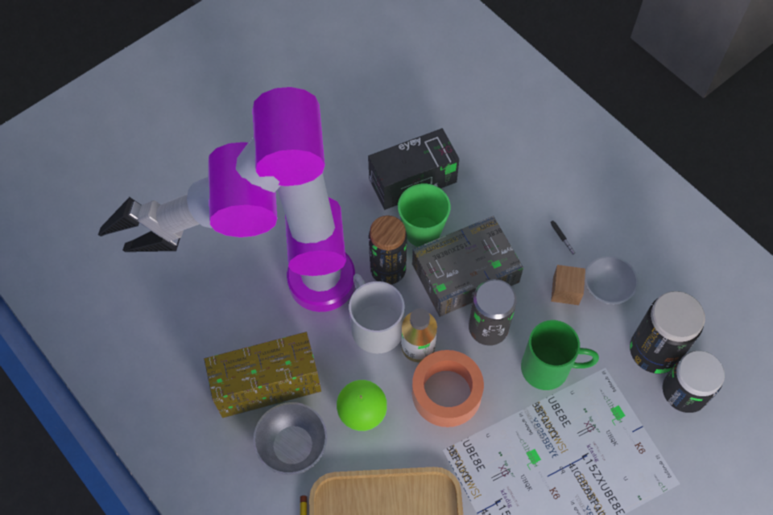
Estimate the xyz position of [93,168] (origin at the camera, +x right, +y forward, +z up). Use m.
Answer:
(-0.523, 1.738, 0.159)

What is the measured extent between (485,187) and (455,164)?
87 millimetres

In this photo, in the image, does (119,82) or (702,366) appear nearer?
(702,366)

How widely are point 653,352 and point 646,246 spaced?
23.9cm

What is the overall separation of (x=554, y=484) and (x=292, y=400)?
1.398 feet

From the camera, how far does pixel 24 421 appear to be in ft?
7.32

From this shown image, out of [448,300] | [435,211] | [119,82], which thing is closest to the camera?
[448,300]

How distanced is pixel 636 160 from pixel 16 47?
1.81m

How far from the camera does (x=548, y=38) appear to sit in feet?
8.88

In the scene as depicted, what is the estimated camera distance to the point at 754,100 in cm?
260.6

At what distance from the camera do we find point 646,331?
1.48m

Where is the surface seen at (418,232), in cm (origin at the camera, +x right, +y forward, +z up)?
(5.2, 159.1, 4.1)

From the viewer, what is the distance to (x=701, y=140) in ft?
8.37

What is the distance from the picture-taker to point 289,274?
1.60 m

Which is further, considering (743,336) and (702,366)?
(743,336)

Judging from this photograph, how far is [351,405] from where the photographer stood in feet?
4.82

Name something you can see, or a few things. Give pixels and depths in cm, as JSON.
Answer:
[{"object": "box", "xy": [465, 264], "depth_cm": 158.2}, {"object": "bowl", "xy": [290, 438], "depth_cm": 151.2}]

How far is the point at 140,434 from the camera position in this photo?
1522 mm
